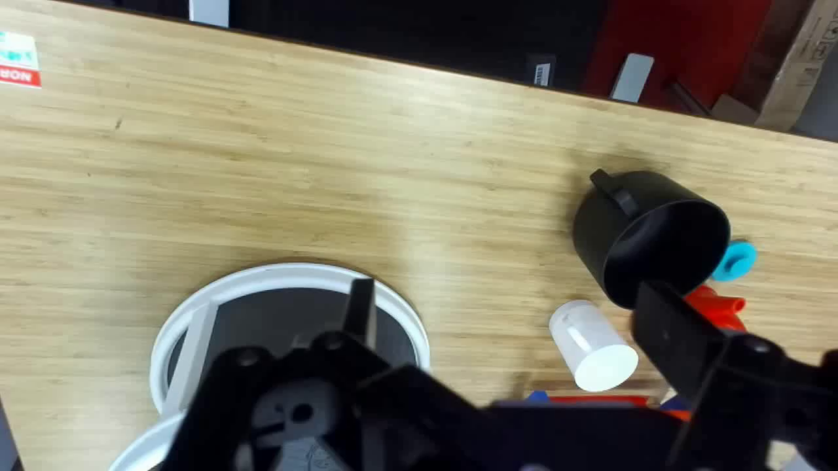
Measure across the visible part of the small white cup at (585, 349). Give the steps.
Actual size ≈ 6.7 cm
Edge pixels: (567, 365), (612, 326)
Size in the image = √((612 - 567)² + (365 - 326)²) = 60 px
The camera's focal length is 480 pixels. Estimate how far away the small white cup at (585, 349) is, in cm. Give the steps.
Distance from the camera = focal length × actual size / size in the image = 480 × 6.7 / 60 = 53.6 cm
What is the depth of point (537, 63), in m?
1.26
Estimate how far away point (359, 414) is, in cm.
9.8
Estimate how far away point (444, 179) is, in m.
0.47
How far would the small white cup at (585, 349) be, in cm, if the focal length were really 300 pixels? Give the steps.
Distance from the camera = focal length × actual size / size in the image = 300 × 6.7 / 60 = 33.5 cm
